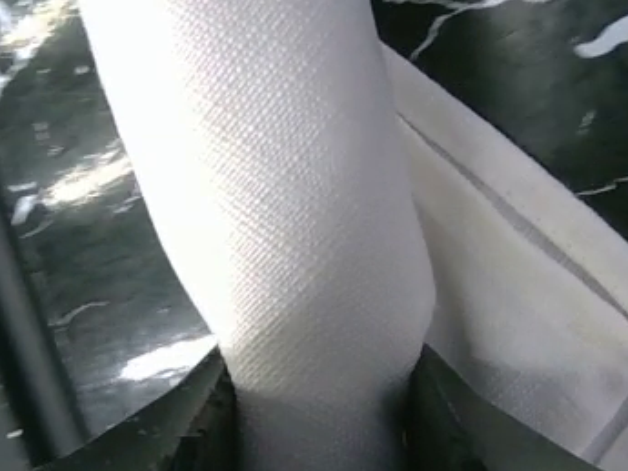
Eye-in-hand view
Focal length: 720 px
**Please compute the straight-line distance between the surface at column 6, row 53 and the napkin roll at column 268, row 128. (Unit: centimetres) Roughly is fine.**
Roughly 13 centimetres in a straight line.

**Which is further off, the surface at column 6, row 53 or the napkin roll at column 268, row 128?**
The surface at column 6, row 53 is more distant.

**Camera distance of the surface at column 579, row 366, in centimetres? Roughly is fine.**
Looks like 13 centimetres.

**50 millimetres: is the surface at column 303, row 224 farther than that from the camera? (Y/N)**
Y

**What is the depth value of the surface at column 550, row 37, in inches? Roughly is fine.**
It's 5 inches away.

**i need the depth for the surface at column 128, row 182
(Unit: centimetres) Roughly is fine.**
Roughly 19 centimetres from the viewpoint.

